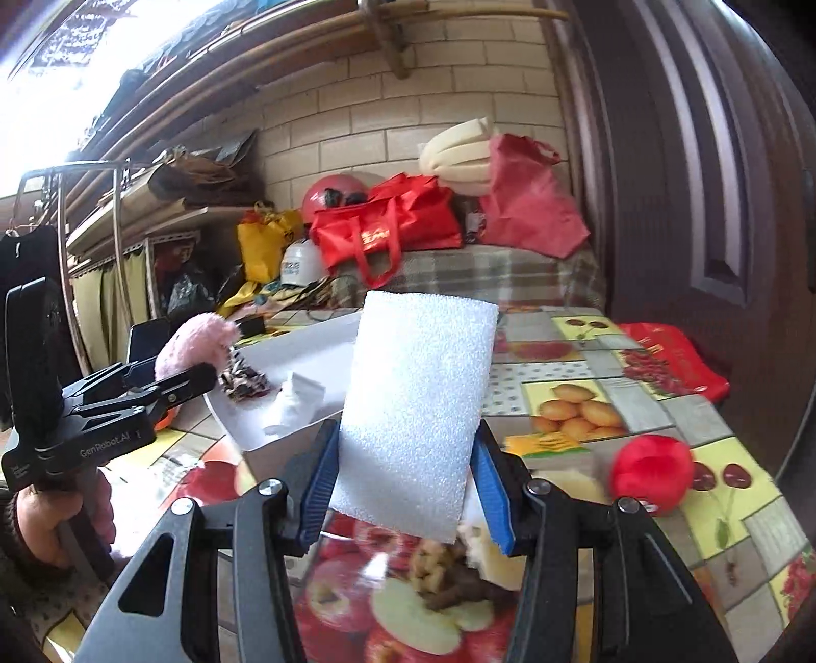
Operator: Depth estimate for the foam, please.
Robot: 11 centimetres
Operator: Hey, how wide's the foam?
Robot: 5 centimetres
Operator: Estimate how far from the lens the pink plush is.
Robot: 17 centimetres
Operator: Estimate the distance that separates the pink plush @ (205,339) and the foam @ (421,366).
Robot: 15 centimetres
